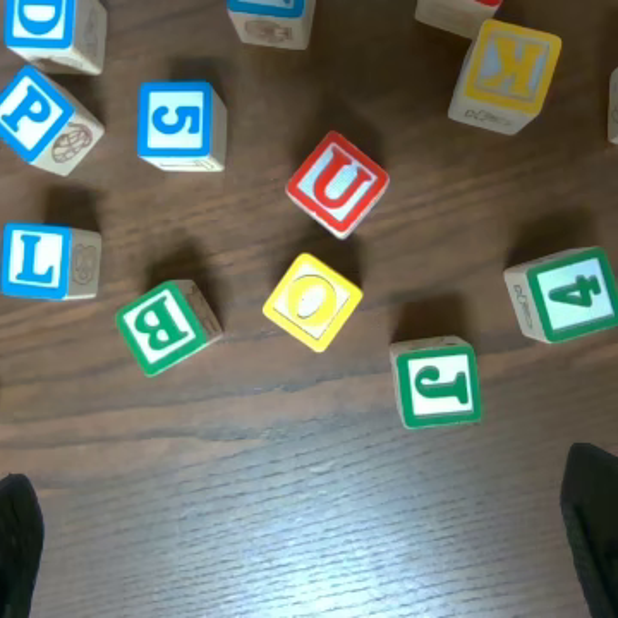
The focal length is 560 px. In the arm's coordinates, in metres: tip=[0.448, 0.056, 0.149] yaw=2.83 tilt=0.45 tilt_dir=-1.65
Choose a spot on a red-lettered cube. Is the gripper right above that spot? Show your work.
Red-lettered cube: pixel (335, 187)
Where the gripper would land: (322, 385)
Error right in the picture ≈ 0.006 m
Error up in the picture ≈ 0.082 m
Picture right, in the arm's axes = (cos(yaw), sin(yaw)) = (cos(2.83), sin(2.83)) = (-0.952, 0.307)
Picture up, in the arm's axes = (-sin(yaw), cos(yaw)) = (-0.307, -0.952)
Move = error right × picture right + error up × picture up = 0.006 × (-0.952, 0.307) + 0.082 × (-0.307, -0.952) = (-0.031, -0.076) m
New position = tip + move = (0.448, 0.056) + (-0.031, -0.076) = (0.417, -0.020) m
Distance to move = √((-0.031)² + (-0.076)²) = 0.082 m
Lined up (within 0.02 m)? 0.082 ≥ 0.02, so no
